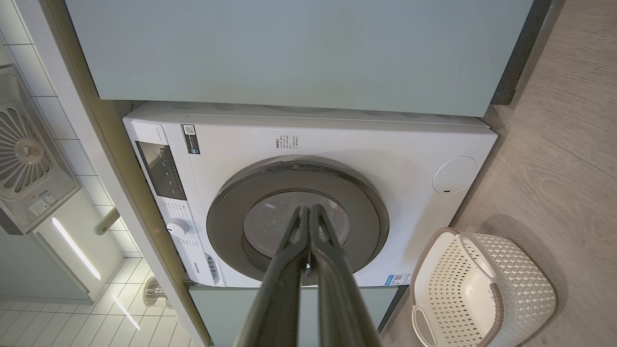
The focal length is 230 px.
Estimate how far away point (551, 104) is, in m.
0.440
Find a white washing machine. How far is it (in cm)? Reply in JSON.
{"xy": [243, 162], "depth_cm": 53.4}
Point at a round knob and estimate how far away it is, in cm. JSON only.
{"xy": [179, 228], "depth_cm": 64.6}
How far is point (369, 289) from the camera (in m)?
0.876
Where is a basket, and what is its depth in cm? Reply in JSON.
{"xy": [483, 293], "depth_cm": 59.4}
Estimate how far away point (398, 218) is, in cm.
66.5
